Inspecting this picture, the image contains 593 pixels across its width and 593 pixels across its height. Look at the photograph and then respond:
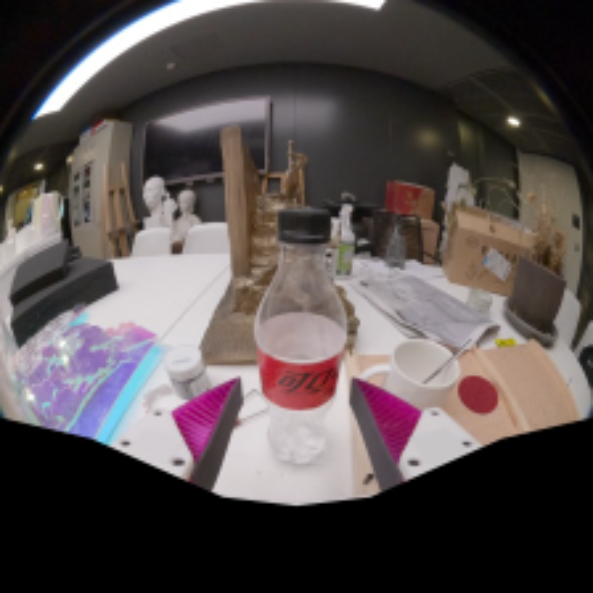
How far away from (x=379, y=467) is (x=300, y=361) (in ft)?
0.241

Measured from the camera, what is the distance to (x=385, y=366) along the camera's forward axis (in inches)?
9.33

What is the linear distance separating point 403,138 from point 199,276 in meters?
2.464

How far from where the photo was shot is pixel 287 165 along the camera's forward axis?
2.005 meters

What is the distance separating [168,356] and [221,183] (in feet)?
7.364

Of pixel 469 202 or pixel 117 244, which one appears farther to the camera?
pixel 117 244

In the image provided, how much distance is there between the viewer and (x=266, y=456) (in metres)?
0.209

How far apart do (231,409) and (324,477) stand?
157mm

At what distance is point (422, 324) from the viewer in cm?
46.0

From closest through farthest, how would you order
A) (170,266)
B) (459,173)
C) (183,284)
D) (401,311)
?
(401,311) → (183,284) → (170,266) → (459,173)

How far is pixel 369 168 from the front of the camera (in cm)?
200.9

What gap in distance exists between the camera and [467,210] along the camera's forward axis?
0.693 metres

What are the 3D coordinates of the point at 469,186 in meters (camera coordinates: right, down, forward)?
(1.709, -1.079, 1.600)

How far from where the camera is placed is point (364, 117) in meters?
1.786

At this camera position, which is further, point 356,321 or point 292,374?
point 356,321

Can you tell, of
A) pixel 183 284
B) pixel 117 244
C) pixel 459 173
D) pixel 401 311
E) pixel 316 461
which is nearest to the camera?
pixel 316 461

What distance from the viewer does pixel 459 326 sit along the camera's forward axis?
41.5 cm

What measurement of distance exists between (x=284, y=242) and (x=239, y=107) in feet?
8.121

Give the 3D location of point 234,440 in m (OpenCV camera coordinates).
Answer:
(-0.075, 0.171, 0.225)

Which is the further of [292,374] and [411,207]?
[411,207]

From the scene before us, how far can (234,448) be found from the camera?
21.5 centimetres

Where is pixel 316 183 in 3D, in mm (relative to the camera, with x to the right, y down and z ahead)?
(180, -1088, 2078)

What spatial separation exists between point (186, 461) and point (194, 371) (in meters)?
0.226
